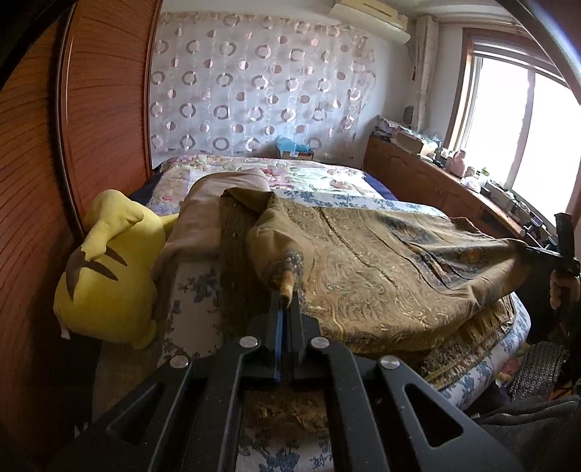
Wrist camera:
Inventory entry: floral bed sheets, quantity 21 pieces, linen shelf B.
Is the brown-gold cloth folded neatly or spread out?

It is loosely spread out and draped, with many creases.

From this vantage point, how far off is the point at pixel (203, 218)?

28.8 cm

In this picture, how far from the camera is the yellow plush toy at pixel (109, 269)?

31.8 cm

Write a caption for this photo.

Robot grippers handle a brown-gold cloth over a bed in a bright bedroom.

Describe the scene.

A bedroom has a bed with floral bedding, and a brown-gold cloth is draped over its near end, held up at the right by another gripper. A yellow plush toy sits to the left, near a reddish-brown wooden panel. A cluttered wooden counter runs below a bright window on the right, and a patterned curtain hangs at the back.

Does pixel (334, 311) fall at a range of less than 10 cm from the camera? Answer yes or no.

no

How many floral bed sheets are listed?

The entry lists 21 pieces.

